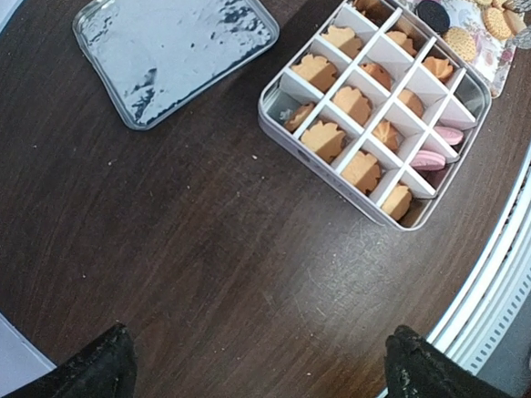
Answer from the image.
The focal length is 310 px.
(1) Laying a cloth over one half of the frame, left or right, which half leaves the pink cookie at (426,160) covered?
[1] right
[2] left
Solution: [1] right
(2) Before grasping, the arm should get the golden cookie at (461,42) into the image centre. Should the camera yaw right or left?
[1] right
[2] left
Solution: [1] right
